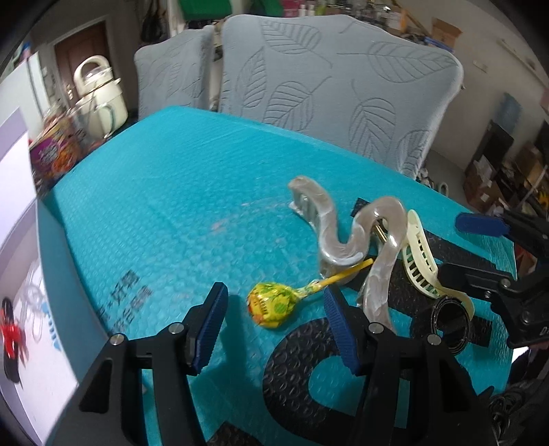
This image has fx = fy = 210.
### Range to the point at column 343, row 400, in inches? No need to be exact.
approx. 3 inches

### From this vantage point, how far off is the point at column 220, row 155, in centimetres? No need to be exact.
approx. 21 centimetres

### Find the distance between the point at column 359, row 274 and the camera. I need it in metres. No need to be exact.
approx. 0.13 metres

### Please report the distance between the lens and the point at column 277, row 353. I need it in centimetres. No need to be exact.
approx. 11 centimetres

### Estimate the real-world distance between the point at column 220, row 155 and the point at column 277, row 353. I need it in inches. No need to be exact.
approx. 8 inches

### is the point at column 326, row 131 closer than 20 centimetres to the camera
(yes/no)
no

